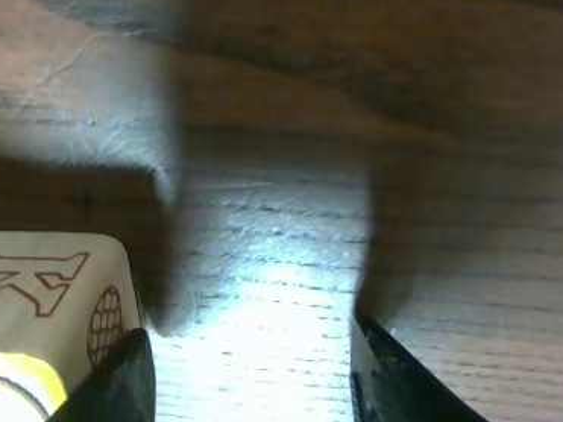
- the pale yellow-faced cube at 8,330 horizontal offset from tool tip: 3 cm left
- hand-cam up/down offset from the gripper axis to the pale yellow-faced cube at 8,330: 2 cm up
